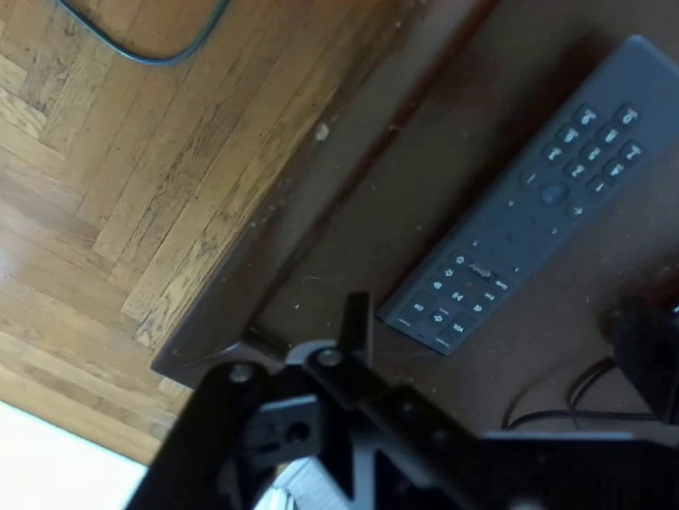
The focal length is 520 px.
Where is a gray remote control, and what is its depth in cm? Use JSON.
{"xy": [634, 103], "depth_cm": 21.3}
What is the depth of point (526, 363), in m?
0.31
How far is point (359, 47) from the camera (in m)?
0.85
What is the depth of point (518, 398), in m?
0.33
